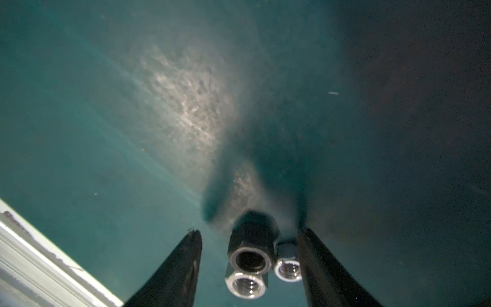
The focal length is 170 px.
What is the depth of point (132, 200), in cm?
10.3
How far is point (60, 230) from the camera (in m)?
0.121
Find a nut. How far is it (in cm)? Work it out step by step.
Position in the image: (248, 286)
Opposite edges: (225, 277), (266, 289)
Size in pixels = √((266 - 225)² + (289 - 277)²) = 43 px
True size ≈ 2.5 cm
Depth = focal length · true size / size in pixels = 170 · 2.5 / 43 = 9.9 cm
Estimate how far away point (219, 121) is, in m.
0.079
